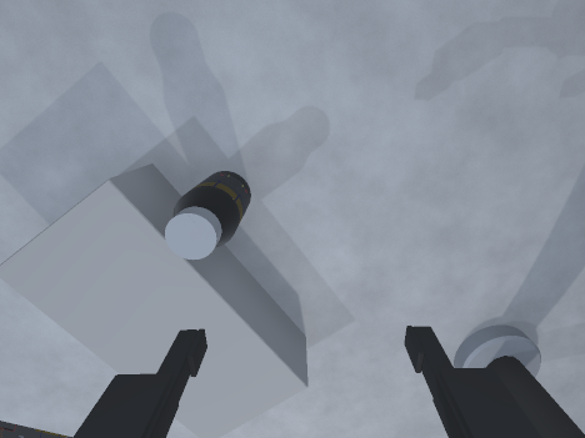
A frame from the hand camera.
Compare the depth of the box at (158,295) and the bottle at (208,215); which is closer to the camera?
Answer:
the bottle
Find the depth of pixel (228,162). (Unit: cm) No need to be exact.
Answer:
27 centimeters
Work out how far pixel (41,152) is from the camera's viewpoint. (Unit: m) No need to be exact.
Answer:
0.27 meters
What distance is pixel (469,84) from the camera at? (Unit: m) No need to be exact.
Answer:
0.24 meters
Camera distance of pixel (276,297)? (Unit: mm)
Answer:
311 millimeters
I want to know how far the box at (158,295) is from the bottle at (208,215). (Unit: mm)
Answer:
93 millimeters
